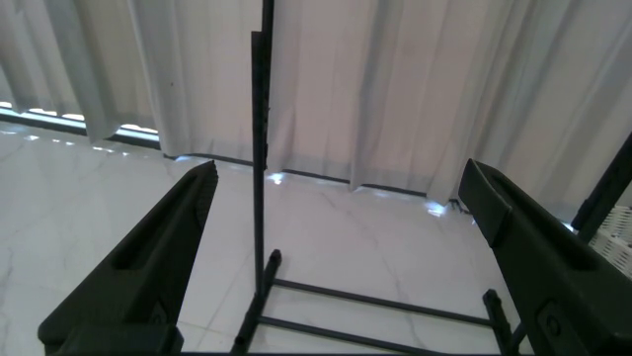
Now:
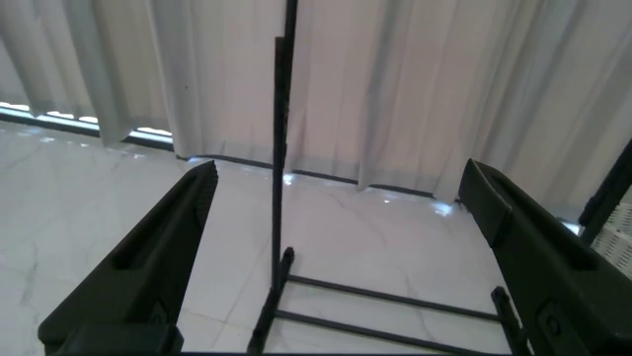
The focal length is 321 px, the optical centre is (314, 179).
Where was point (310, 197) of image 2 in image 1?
[300, 197]
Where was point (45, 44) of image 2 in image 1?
[26, 39]
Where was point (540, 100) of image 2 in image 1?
[535, 98]
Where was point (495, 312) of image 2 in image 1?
[486, 317]
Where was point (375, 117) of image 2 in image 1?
[367, 115]
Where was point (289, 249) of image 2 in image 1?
[276, 252]
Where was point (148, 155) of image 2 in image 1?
[134, 154]
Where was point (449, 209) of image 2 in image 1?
[443, 209]
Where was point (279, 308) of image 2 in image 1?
[264, 314]
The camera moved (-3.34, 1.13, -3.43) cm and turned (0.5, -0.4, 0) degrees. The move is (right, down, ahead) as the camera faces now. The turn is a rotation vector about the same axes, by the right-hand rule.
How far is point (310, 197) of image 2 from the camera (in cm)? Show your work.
Same point in image 1: (300, 197)
Lens distortion: small
With the camera's turn undone = (300, 197) rotated by (-0.5, 0.4, 0) degrees = (302, 200)
Parallax in x = 302 - 310 = -8 px, too small to triangulate
Depth ≈ 150.7 cm
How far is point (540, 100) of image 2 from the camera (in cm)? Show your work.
Same point in image 1: (535, 98)
Lens distortion: small
With the camera's turn undone = (535, 98) rotated by (-0.5, 0.4, 0) degrees = (538, 101)
Parallax in x = 538 - 540 = -2 px, too small to triangulate
Depth ≈ 125.5 cm
